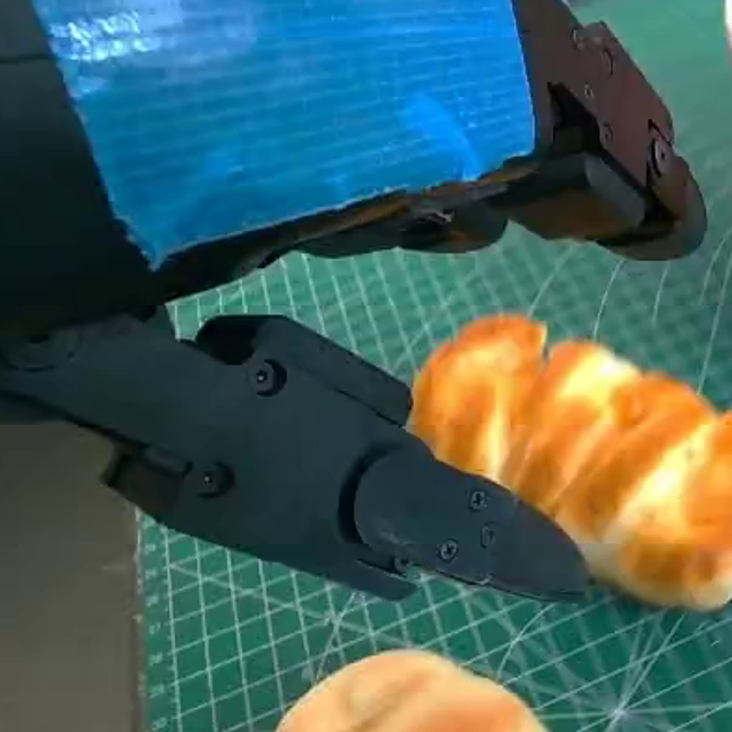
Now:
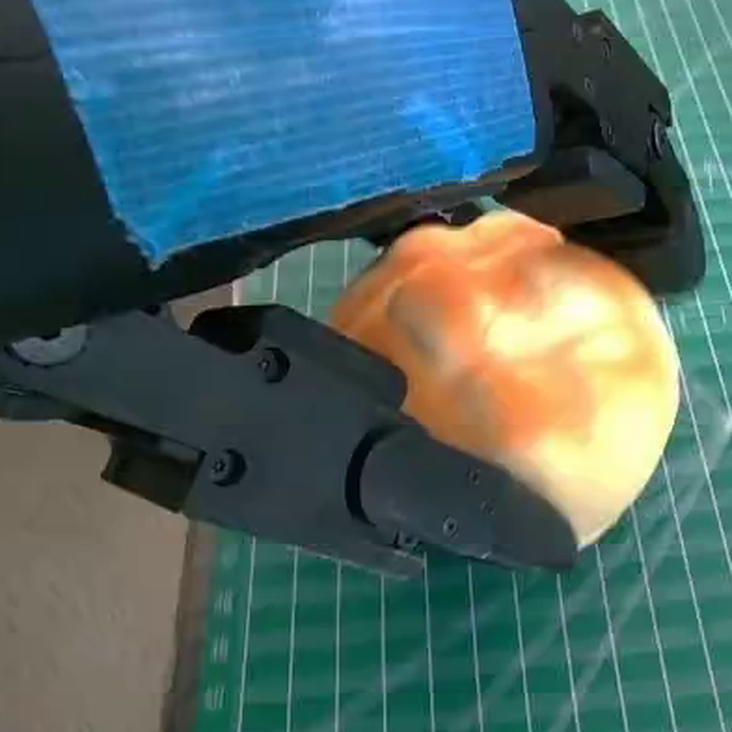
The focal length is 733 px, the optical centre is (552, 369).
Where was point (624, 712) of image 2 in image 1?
out of view
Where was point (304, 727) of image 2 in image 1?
out of view
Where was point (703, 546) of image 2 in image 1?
out of view
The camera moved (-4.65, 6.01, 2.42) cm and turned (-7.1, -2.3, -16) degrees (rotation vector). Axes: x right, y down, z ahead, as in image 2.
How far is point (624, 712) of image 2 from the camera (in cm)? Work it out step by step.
Match in image 1: out of view, so can't triangulate
Estimated depth ~ 15.0 cm
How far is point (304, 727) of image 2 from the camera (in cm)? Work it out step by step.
Match in image 1: out of view, so can't triangulate
Estimated depth ~ 14.9 cm
